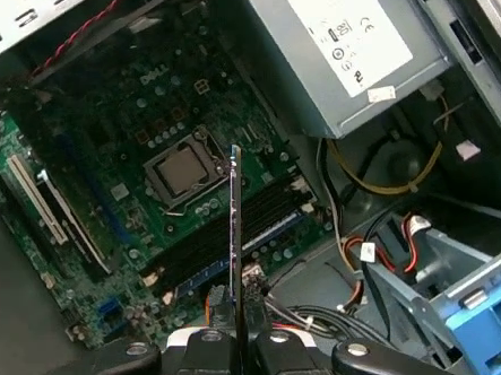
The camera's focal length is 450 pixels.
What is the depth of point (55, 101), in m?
0.392
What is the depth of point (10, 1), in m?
0.404
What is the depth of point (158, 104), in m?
0.392
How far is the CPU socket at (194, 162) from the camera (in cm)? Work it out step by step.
Actual span ≈ 6.6 cm
Edge pixels: (154, 188), (218, 148)
Apparent span = √((218 − 154)² + (188 − 148)²) = 75 px
Depth = focal length × actual span ÷ apparent span = 450 × 6.6 ÷ 75 = 39.6 cm
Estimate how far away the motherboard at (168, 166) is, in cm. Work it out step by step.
Actual span ≈ 24.6 cm
Edge pixels: (25, 253), (265, 108)
Apparent span = √((265 − 25)² + (253 − 108)²) = 280 px
Depth = focal length × actual span ÷ apparent span = 450 × 24.6 ÷ 280 = 39.5 cm
